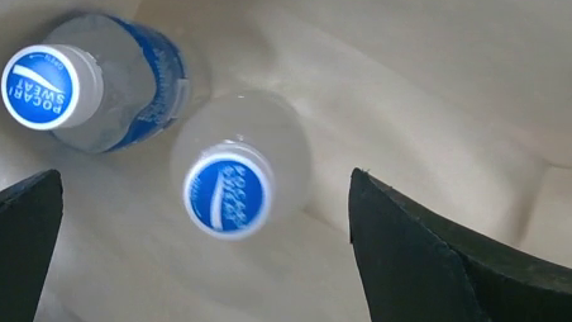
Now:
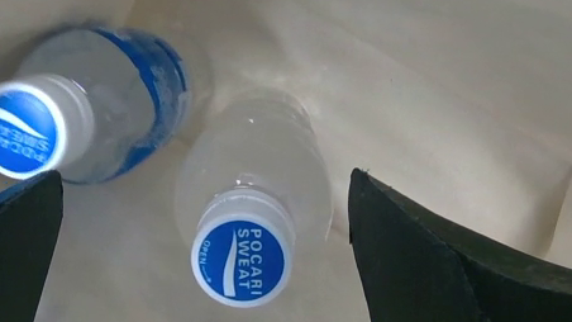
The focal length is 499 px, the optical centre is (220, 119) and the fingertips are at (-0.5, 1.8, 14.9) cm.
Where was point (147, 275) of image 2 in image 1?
[148, 237]
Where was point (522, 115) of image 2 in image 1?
[494, 110]
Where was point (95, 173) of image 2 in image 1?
[103, 139]
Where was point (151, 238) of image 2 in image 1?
[153, 209]
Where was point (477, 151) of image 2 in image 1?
[457, 148]
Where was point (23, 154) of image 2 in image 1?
[43, 106]
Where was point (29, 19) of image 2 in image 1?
out of view
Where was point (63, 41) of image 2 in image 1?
[77, 22]
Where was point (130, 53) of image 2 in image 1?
[135, 35]
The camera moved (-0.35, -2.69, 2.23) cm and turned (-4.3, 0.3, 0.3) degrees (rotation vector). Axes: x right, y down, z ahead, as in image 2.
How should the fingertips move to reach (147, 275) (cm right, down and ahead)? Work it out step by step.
Match in image 1: (148, 237)
Lens distortion: small
Corrected for the turn = (148, 237) rotated by (4.3, -0.3, -0.3) degrees = (147, 199)
Parallax in y = 199 - 275 = -76 px
Pixels from centre = 199 - 119 = 80 px
Depth = (focal length * move down - pixels from centre * move ahead) / parallax = (499 * (-2.69) - 80 * 2.23) / (-76) = (-1342.31 - 178.4) / (-76) = -1520.71 / (-76) = 20.0 cm
Right of the camera = (x - centre x) * depth / focal length = (147 - 220) * 20.0 / 499 = -2.9 cm
Down from the camera = (y - centre y) * depth / focal length = (275 - 119) * 20.0 / 499 = 6.3 cm
Offset = (right, down, depth) - fingertips = (-2.9, 6.3, 20.0) - (-0.5, 1.8, 14.9) = (-2.4, 4.5, 5.1) cm
Between the fingers? no
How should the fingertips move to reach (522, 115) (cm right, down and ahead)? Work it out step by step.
Match in image 1: (494, 110)
Lens distortion: small
Corrected for the turn = (494, 110) rotated by (4.3, -0.3, -0.3) degrees = (492, 71)
Parallax in y = 71 - 115 = -44 px
Pixels from centre = 71 - 119 = -48 px
Depth = (focal length * move down - pixels from centre * move ahead) / parallax = (499 * (-2.69) - (-48) * 2.23) / (-44) = (-1342.31 - (-107.04)) / (-44) = -1235.27 / (-44) = 28.1 cm
Right of the camera ≈ 17.3 cm
Down from the camera ≈ -0.2 cm
Offset = (right, down, depth) - fingertips = (17.3, -0.2, 28.1) - (-0.5, 1.8, 14.9) = (17.8, -2.0, 13.2) cm
Between the fingers? no
